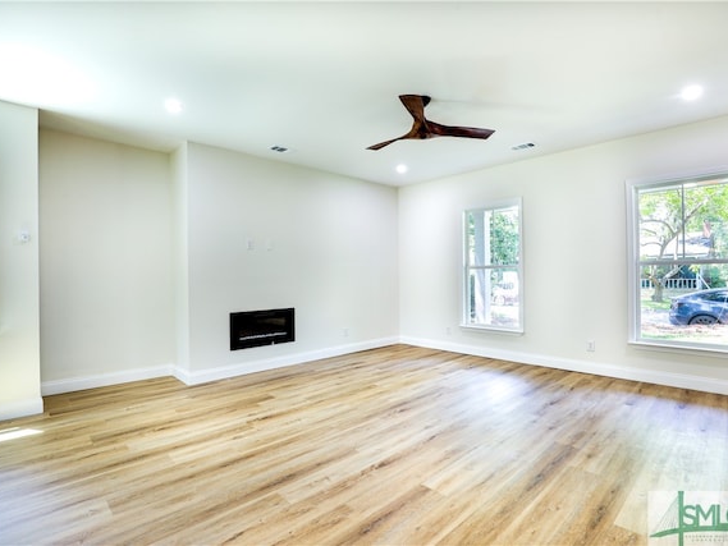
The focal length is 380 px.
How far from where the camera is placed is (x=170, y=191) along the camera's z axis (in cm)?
475

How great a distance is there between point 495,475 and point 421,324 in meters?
4.04

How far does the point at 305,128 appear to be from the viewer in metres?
3.91

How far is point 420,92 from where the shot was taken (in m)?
3.10

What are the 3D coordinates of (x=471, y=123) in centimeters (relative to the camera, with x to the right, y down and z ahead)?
(106, -147, 372)

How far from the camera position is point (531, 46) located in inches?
97.5

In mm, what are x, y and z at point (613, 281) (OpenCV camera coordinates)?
(2871, 104, 4322)

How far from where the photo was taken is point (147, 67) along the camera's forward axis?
2.72 m

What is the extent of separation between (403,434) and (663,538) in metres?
1.59

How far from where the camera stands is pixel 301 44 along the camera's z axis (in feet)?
8.05

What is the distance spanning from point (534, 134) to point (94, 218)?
490cm

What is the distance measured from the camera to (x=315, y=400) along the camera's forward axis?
367 centimetres

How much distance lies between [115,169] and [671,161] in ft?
19.9

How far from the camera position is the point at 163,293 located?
4.65m

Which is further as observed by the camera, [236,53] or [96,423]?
[96,423]

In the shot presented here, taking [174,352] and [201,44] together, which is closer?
[201,44]

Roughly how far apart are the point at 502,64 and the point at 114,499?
12.0ft

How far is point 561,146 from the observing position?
449 centimetres

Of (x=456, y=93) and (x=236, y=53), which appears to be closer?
(x=236, y=53)

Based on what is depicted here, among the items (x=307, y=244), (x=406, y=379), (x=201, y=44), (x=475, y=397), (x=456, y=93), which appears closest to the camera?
(x=201, y=44)

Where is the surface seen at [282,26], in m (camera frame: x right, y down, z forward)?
(-0.49, -1.48, 2.29)

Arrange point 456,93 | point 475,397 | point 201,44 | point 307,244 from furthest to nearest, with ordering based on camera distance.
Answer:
point 307,244 > point 475,397 > point 456,93 > point 201,44

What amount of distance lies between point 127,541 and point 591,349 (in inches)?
185
